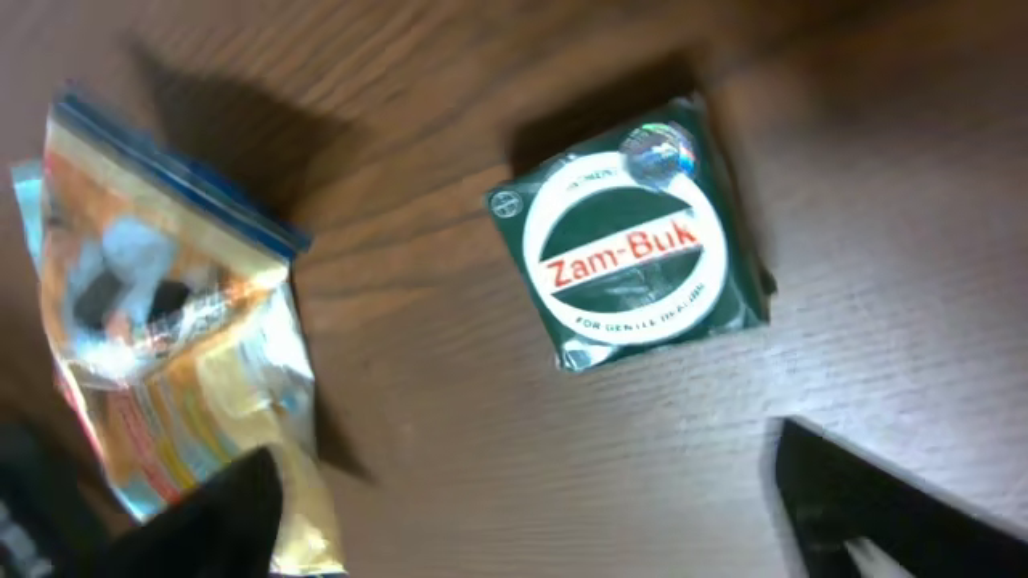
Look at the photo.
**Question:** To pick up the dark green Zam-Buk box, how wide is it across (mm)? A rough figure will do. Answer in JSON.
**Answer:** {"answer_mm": 59}

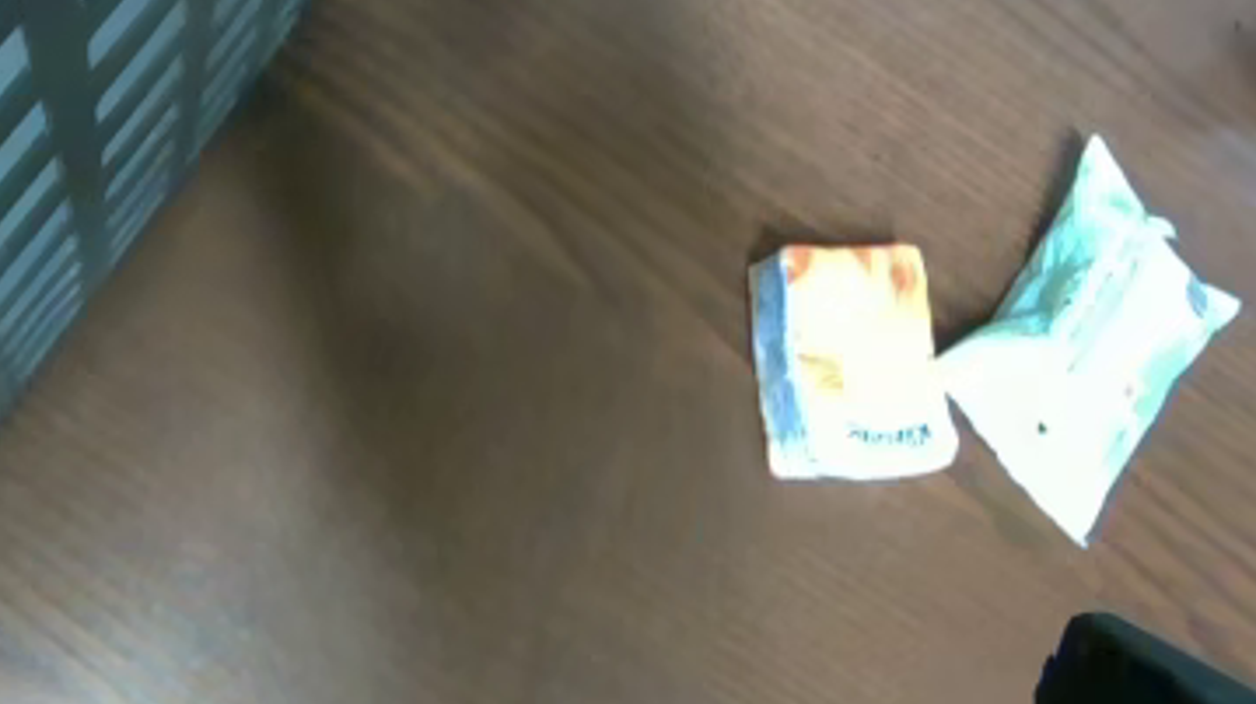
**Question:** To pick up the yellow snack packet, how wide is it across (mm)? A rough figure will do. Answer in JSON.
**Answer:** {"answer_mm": 58}

